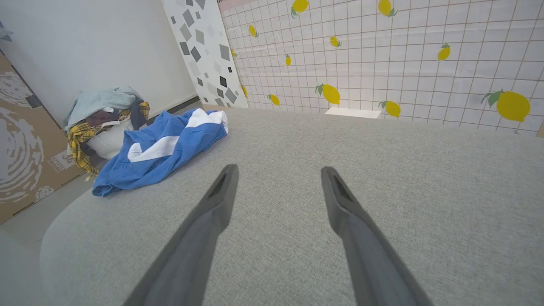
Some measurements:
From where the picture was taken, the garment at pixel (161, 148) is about 0.355 m away.
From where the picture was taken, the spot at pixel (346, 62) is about 0.813 m away.
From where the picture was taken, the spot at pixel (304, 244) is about 0.198 m away.
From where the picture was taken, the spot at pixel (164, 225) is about 0.266 m away.
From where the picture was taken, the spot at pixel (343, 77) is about 0.852 m away.
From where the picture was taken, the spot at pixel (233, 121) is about 0.500 m away.
